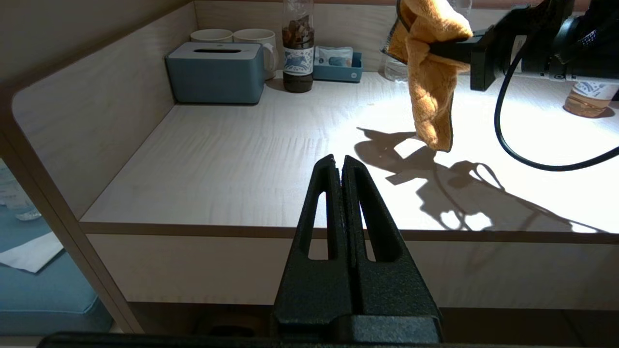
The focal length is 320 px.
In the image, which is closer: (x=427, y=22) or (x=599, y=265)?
(x=427, y=22)

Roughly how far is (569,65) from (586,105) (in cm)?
39.4

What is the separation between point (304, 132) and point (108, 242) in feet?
1.03

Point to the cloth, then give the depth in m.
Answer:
(431, 82), 0.384 m

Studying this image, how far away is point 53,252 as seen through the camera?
24.82 inches

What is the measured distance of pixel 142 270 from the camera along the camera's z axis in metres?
0.41

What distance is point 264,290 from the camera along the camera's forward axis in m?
0.43

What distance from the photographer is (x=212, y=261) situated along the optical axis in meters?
0.40

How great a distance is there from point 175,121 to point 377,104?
374 millimetres

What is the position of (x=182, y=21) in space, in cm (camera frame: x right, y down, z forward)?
(-24.7, -30.6, 60.5)

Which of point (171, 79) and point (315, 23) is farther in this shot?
point (315, 23)

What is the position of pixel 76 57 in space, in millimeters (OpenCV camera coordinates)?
(-268, -139, 357)

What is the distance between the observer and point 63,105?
1.104 feet

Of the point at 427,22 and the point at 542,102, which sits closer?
the point at 427,22

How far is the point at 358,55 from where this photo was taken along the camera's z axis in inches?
27.76

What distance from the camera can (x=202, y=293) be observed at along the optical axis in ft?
1.45

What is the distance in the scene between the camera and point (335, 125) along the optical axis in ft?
1.78

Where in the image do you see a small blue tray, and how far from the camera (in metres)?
(336, 65), 0.695 metres

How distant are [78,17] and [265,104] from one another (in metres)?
0.30
